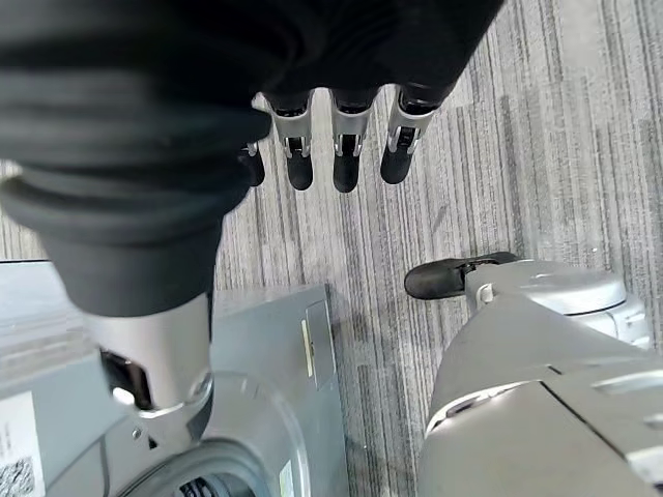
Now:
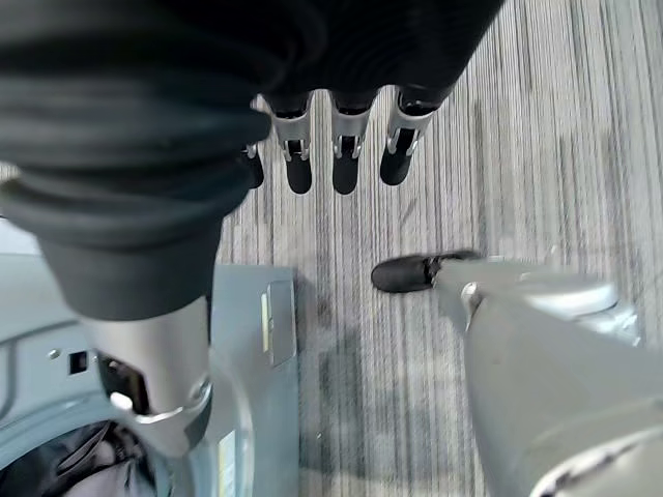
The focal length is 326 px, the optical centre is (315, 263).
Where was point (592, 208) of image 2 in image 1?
[635, 203]
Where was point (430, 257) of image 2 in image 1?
[466, 263]
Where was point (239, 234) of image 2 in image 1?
[268, 253]
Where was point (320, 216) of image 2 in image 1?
[347, 230]
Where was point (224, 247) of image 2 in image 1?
[252, 265]
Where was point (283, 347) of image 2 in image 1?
[323, 366]
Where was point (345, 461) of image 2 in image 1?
[393, 469]
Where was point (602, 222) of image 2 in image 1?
[646, 216]
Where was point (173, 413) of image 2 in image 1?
on the gripper
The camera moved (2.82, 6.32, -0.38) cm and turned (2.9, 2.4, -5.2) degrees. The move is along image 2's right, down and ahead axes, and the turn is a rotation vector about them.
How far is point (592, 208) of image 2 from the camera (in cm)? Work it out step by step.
Same point in image 1: (635, 203)
Lens distortion: small
Corrected for the turn = (635, 203) rotated by (-2.9, -2.4, 5.2) degrees = (611, 249)
Parallax in y = 249 - 208 = 41 px
Pixels from centre = 249 - 263 = -14 px
Depth = (focal length × move down - pixels from centre × move ahead) / parallax = (326 × 6.32 - (-14) × (-0.38)) / 41 = (2060.32 - 5.32) / 41 = 2055 / 41 = 50.1 cm
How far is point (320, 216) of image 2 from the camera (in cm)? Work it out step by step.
Same point in image 1: (347, 230)
Lens distortion: small
Corrected for the turn = (347, 230) rotated by (-2.9, -2.4, 5.2) degrees = (335, 249)
Parallax in y = 249 - 216 = 33 px
Pixels from centre = 249 - 263 = -14 px
Depth = (focal length × move down - pixels from centre × move ahead) / parallax = (326 × 6.32 - (-14) × (-0.38)) / 33 = (2060.32 - 5.32) / 33 = 2055 / 33 = 62.3 cm
